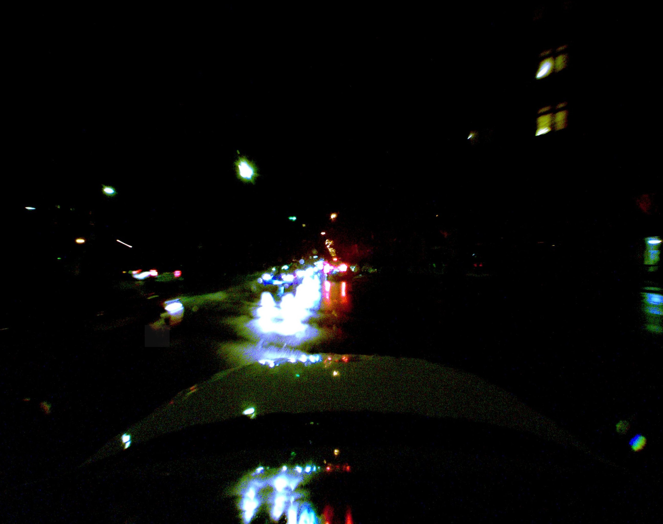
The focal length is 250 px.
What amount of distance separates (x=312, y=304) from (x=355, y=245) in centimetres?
1880

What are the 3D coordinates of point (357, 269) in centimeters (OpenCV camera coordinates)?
(264, 113, 3119)

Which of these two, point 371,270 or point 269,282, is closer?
point 269,282

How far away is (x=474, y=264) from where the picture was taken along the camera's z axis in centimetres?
1740

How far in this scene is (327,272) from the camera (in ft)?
77.6

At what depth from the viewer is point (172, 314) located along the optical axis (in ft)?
16.6

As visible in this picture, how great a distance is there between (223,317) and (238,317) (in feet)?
1.27

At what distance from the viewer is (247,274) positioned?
33150mm

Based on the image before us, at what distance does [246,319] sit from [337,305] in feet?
9.88

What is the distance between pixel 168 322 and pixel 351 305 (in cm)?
498

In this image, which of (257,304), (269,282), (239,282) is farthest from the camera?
(239,282)

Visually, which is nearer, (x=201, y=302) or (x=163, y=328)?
(x=163, y=328)

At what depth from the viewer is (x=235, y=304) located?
8.76 metres

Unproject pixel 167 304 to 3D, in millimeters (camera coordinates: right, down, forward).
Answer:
(-3333, 861, 4898)

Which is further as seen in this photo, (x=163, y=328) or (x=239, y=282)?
(x=239, y=282)

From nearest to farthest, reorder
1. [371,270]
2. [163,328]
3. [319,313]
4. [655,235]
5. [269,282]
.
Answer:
1. [163,328]
2. [319,313]
3. [269,282]
4. [655,235]
5. [371,270]

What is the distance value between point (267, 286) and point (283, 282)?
889 millimetres

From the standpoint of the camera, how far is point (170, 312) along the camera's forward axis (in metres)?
4.98

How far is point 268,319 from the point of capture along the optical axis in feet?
21.2

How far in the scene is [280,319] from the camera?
6.49 meters

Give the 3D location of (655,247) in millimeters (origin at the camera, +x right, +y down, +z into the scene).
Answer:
(21446, -845, 16668)

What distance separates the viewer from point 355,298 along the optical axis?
9.70 m

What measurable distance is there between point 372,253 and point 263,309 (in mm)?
52059
